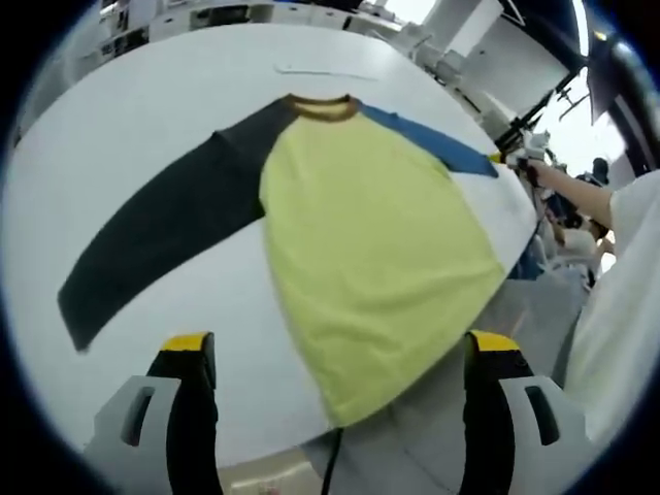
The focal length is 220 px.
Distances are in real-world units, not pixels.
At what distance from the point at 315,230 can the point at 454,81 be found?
370.7 centimetres

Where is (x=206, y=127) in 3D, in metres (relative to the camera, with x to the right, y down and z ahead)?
(-0.190, -0.166, 0.240)

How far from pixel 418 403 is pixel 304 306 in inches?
7.31

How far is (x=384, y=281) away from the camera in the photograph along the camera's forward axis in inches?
9.27

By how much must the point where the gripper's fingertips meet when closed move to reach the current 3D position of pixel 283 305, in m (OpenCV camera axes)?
(-0.050, 0.008, 0.069)

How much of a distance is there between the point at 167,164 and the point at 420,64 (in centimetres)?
364.1

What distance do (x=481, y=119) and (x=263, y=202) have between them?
2497 millimetres

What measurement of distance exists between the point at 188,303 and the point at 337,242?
16.6 cm

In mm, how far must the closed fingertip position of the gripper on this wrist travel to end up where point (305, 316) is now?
76

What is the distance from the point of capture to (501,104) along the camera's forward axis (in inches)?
65.13

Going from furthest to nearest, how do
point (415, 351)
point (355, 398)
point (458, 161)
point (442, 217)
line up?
point (458, 161)
point (442, 217)
point (415, 351)
point (355, 398)

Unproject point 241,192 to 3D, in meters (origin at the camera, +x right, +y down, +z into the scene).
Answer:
(-0.107, -0.055, 0.220)

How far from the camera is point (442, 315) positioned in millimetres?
246

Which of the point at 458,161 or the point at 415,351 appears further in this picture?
the point at 458,161

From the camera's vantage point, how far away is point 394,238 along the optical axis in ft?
0.861

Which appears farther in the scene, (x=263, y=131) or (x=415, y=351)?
(x=263, y=131)

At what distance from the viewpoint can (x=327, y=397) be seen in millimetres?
169

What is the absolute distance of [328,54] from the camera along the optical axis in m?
0.471

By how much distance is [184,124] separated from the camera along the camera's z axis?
0.230m

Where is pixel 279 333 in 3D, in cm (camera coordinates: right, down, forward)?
(-5.4, 8.3, 18.3)

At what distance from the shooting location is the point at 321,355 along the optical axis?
18.4 centimetres

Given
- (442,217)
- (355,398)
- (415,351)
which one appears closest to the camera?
(355,398)

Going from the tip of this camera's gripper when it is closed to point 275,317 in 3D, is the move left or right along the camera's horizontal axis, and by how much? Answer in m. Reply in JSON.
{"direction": "left", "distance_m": 0.056}

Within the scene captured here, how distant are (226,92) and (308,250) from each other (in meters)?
0.327

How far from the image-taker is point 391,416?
0.185 m

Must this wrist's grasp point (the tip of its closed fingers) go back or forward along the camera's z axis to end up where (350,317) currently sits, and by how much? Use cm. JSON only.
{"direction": "forward", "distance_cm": 8.2}

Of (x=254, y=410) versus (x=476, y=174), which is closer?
(x=254, y=410)
